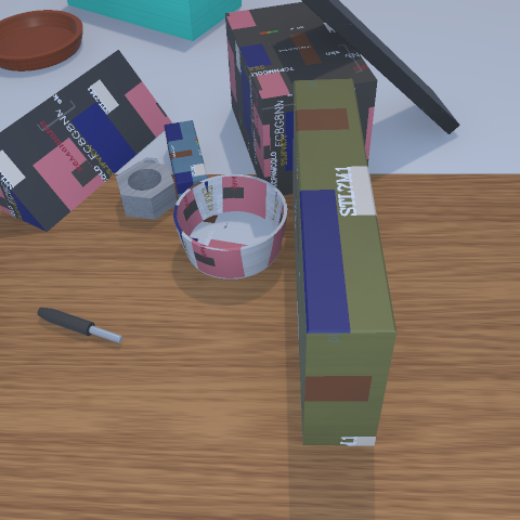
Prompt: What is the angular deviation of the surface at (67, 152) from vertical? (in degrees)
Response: 39

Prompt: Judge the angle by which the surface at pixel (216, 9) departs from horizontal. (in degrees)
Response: 90

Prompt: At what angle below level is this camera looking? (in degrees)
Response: 46

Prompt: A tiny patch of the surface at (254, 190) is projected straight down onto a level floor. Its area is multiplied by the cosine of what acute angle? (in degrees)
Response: 82

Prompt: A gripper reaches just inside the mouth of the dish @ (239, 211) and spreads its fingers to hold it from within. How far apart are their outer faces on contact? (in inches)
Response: 2

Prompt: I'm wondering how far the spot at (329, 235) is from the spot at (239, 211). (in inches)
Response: 5

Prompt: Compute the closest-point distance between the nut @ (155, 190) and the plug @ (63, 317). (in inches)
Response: 3

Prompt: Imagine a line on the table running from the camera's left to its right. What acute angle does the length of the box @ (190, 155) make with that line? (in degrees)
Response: 77

